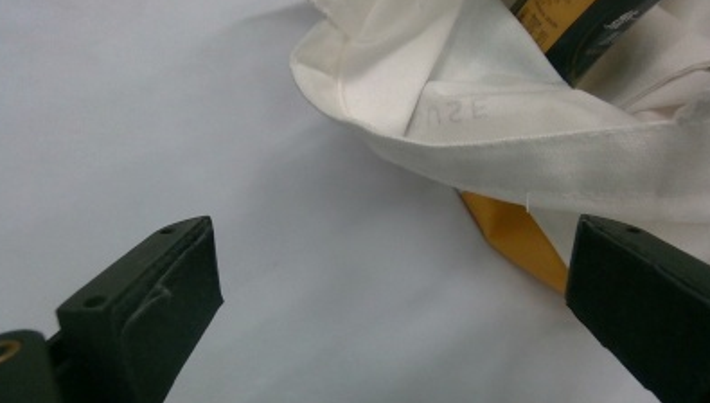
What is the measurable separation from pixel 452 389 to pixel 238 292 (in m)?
0.105

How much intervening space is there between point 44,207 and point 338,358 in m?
0.146

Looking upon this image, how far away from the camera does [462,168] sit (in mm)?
128

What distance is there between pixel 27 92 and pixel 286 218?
0.140 m

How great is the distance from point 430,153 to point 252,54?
0.469 ft

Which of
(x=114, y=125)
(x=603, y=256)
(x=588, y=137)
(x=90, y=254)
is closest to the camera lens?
(x=603, y=256)

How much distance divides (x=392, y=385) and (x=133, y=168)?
0.512ft

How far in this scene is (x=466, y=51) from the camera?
7.49 inches

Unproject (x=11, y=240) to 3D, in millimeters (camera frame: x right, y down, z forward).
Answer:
(-145, 16, 162)

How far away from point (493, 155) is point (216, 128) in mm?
140

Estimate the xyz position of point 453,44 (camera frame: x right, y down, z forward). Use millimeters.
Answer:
(48, -76, 190)

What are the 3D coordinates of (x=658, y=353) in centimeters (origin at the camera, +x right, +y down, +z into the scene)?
(5.3, 2.6, 6.7)

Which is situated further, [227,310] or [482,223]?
[482,223]

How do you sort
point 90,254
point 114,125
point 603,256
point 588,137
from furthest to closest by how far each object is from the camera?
1. point 114,125
2. point 90,254
3. point 588,137
4. point 603,256

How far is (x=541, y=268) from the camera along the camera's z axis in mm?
185

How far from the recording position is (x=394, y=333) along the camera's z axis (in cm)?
17.8

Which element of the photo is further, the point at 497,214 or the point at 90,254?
the point at 497,214

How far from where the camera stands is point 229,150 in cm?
19.6

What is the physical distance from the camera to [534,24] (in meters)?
0.188

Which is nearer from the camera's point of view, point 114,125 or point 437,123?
point 437,123

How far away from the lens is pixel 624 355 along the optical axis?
0.249 feet

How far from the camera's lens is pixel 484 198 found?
198 millimetres

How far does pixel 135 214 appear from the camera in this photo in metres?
0.176
